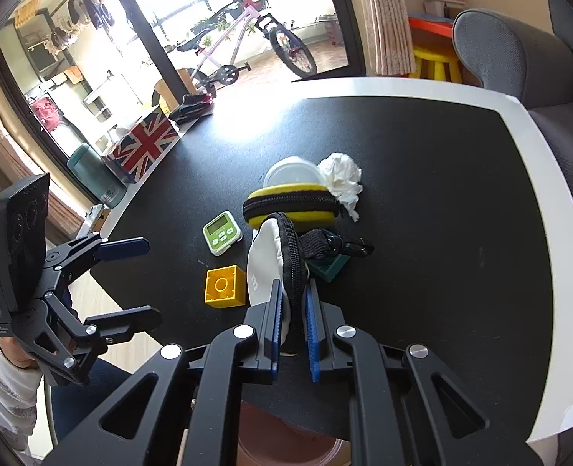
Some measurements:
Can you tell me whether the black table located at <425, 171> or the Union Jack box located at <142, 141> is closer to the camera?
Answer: The black table is nearer the lens.
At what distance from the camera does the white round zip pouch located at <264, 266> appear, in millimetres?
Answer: The depth is 147 millimetres.
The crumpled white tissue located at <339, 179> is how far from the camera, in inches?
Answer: Close to 8.3 inches.
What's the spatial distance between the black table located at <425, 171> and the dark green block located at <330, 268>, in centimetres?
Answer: About 15.3 centimetres apart.
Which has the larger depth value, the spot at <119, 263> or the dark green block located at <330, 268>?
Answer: The spot at <119, 263> is the more distant one.
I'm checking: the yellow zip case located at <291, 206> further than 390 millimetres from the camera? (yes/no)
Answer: No.
